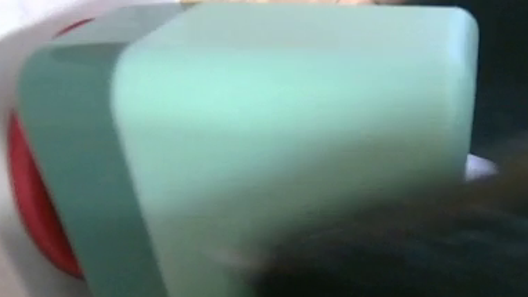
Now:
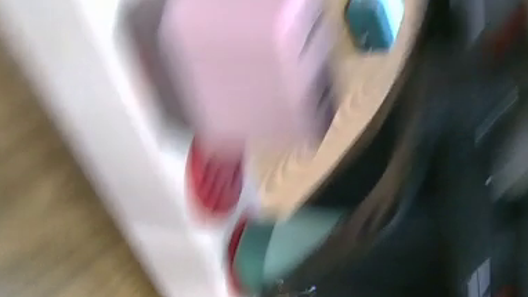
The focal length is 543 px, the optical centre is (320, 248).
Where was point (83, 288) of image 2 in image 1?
out of view
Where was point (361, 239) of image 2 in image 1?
moved
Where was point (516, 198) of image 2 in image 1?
moved
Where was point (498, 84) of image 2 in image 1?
moved
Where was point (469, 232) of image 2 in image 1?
moved
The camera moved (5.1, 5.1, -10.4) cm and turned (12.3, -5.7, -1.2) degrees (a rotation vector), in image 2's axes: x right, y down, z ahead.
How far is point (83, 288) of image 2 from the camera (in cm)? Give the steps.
In image 1: out of view, so can't triangulate
Depth by eye ~ 21.7 cm
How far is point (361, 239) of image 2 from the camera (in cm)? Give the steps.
In image 1: it moved, so can't triangulate
Depth by eye ~ 15.3 cm
